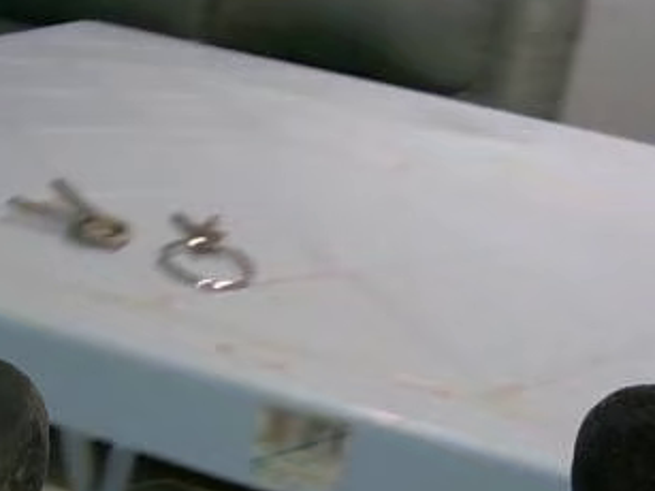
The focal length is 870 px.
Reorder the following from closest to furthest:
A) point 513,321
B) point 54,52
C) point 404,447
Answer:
point 404,447, point 513,321, point 54,52

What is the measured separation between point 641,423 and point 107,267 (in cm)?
34.8

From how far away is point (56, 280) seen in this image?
0.384 metres

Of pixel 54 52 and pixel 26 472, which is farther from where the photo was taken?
pixel 54 52

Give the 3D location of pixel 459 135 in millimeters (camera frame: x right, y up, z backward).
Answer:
(129, 105, -877)

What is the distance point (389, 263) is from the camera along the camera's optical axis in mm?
502

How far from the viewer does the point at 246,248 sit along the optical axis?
0.475 meters

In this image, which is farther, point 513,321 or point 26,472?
point 513,321

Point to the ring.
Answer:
[205,265]

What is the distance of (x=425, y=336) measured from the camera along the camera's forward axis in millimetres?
419

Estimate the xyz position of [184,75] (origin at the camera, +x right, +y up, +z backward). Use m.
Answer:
(-0.144, 0.169, -0.882)

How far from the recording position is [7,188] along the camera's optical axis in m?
0.474

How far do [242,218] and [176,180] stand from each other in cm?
6.9

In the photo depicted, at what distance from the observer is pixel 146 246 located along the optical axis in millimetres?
447

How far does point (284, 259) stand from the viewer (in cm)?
47.4

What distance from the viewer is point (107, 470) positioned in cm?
79.8

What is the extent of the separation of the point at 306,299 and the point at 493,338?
0.095 meters

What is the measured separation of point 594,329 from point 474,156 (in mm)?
352
